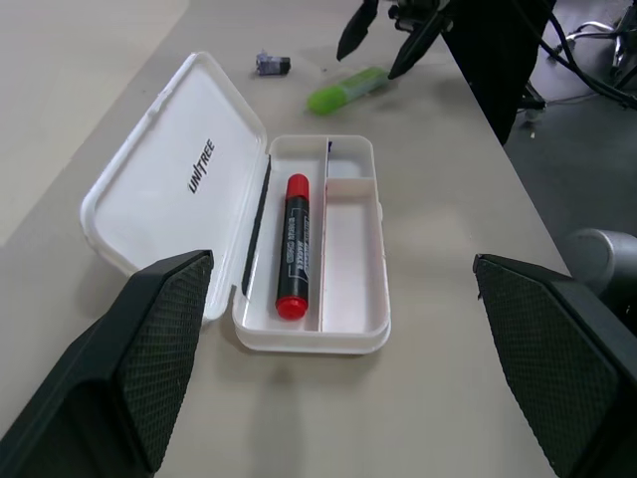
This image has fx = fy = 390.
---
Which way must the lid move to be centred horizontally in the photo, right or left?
right

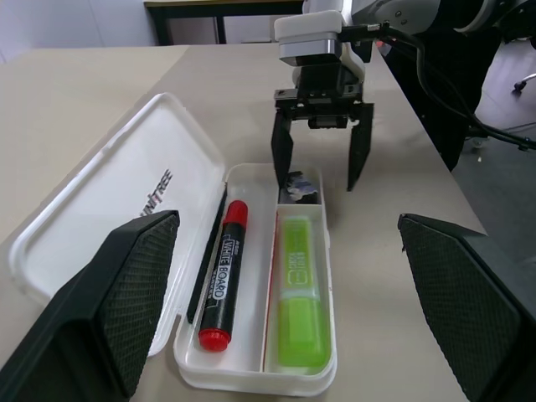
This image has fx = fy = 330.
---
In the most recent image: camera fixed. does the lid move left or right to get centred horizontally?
right

